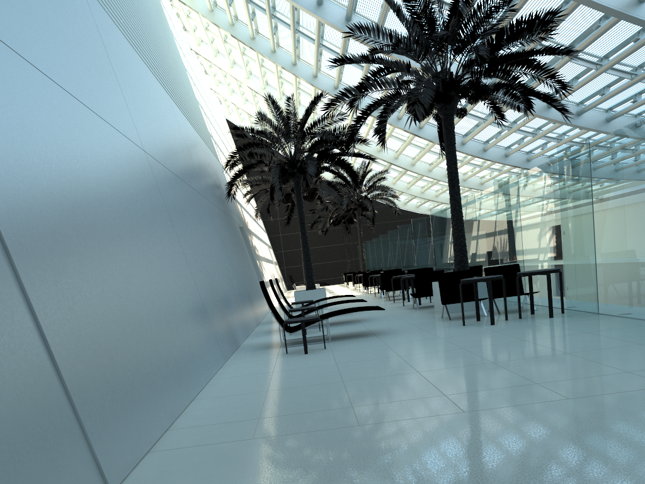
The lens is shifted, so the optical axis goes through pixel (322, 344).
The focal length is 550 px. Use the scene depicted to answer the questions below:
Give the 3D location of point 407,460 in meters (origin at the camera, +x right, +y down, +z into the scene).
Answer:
(0.52, 0.71, 3.36)

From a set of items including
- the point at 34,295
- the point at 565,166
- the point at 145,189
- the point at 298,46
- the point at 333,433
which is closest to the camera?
the point at 34,295

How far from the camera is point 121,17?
32.8 feet

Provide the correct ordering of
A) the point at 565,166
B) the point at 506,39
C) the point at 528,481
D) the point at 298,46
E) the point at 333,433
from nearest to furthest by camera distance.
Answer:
the point at 528,481
the point at 333,433
the point at 565,166
the point at 506,39
the point at 298,46

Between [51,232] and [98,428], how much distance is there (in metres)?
1.44

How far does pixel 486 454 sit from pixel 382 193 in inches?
1080

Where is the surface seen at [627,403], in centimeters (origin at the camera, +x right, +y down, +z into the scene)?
(220, 43, 398)

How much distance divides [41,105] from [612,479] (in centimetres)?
494

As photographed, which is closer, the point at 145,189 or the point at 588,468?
the point at 588,468

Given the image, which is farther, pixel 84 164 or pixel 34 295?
pixel 84 164

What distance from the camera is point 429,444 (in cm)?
360

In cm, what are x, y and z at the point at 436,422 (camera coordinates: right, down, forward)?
(85, 58, 406)

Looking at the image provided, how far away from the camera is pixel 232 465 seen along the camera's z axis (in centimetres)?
366

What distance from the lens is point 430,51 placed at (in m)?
10.6

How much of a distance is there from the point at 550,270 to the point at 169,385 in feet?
21.4

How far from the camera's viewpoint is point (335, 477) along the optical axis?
323 centimetres

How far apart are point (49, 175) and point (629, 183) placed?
7193mm

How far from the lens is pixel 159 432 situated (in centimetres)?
456

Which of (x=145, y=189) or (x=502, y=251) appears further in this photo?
(x=502, y=251)

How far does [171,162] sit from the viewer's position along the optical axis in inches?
389

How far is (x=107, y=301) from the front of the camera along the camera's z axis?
175 inches

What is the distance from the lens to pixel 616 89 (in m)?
14.8

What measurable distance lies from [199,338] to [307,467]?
163 inches
